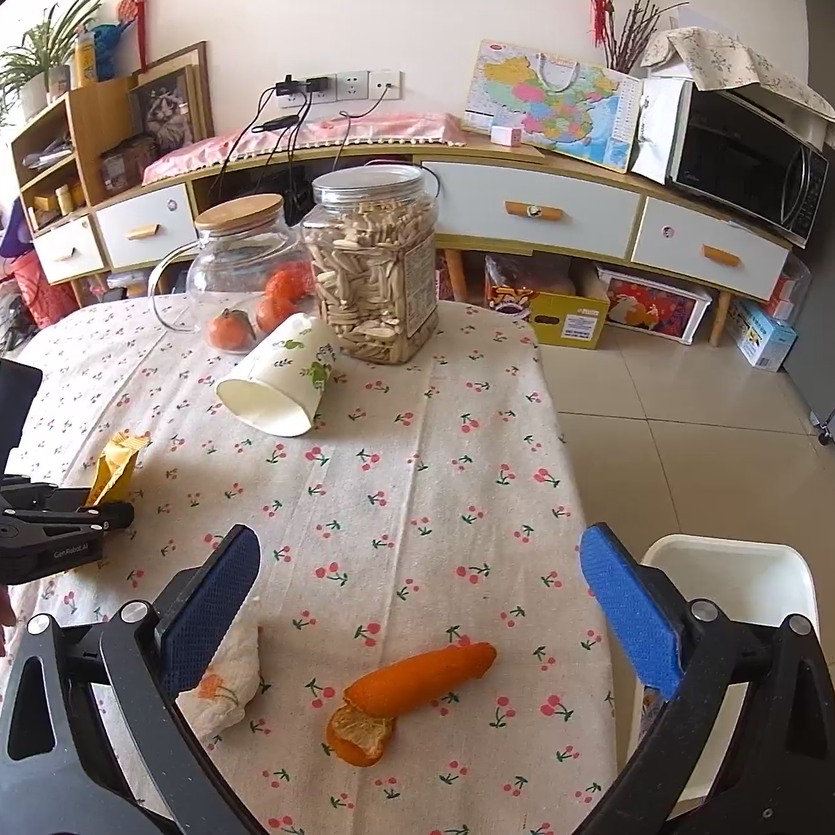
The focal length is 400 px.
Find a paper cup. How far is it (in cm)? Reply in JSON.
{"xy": [277, 384], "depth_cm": 24.0}
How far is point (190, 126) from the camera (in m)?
0.778
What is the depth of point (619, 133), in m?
0.669
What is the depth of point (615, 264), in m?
0.843
